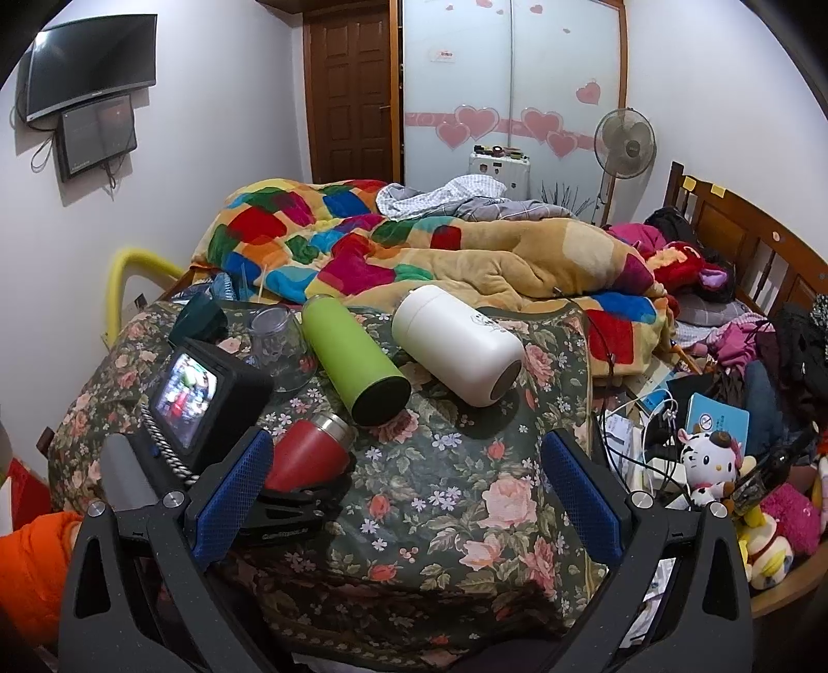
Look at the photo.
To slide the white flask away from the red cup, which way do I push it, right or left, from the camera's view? right
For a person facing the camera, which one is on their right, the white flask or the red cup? the red cup
